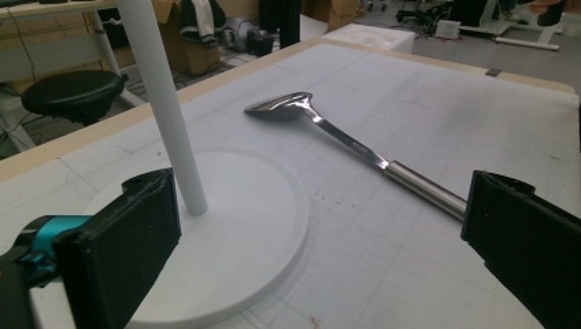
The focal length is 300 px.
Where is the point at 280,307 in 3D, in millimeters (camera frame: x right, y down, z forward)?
(-8, 103, 213)

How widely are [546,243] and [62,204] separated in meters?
0.37

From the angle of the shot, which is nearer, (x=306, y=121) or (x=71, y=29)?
(x=306, y=121)

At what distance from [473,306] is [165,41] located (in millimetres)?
2414

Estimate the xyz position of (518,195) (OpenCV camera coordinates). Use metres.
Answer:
(0.055, 0.007, 0.071)

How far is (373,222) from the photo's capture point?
0.28 m

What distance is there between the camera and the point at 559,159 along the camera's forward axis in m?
0.35

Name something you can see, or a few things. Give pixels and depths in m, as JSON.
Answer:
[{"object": "ladle", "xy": [356, 147], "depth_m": 0.355}]

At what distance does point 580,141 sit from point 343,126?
0.30 meters

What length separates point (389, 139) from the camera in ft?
1.27

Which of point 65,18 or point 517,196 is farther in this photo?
point 65,18

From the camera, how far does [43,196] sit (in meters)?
0.30

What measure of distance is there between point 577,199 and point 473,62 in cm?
247.9

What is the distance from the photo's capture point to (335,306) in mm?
213

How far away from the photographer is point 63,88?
3.321ft

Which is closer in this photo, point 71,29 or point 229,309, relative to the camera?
point 229,309

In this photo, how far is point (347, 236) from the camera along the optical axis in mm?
263

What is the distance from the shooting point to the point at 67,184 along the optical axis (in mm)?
319
